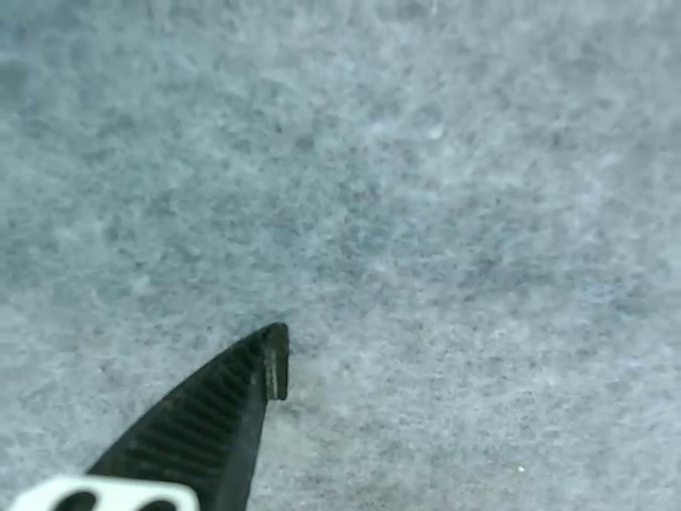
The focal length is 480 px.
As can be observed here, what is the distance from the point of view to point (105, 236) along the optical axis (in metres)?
0.114

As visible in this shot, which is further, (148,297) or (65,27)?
(148,297)

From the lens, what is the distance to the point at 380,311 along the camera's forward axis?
0.121 m

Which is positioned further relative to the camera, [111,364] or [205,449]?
[111,364]

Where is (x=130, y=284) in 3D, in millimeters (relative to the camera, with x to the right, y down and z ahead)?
(-50, 8, 119)

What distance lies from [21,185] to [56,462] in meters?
0.084

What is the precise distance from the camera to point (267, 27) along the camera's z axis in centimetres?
9.6

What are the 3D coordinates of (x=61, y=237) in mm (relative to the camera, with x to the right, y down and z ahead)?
(-64, -3, 114)

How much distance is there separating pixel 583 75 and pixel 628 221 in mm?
36

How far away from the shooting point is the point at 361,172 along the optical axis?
0.107 metres

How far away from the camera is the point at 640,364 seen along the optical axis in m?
0.126

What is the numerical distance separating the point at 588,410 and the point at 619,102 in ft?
0.266

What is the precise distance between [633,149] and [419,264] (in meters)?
0.052

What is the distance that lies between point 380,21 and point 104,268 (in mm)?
84

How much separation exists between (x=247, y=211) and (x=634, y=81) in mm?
86

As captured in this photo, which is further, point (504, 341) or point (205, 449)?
point (504, 341)

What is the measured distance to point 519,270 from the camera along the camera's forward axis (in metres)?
0.116

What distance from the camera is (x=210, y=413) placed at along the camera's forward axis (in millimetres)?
96

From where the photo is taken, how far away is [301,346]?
0.411ft

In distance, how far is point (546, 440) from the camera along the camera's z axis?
0.447ft

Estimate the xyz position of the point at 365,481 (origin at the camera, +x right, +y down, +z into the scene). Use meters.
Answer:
(0.010, 0.068, 0.144)
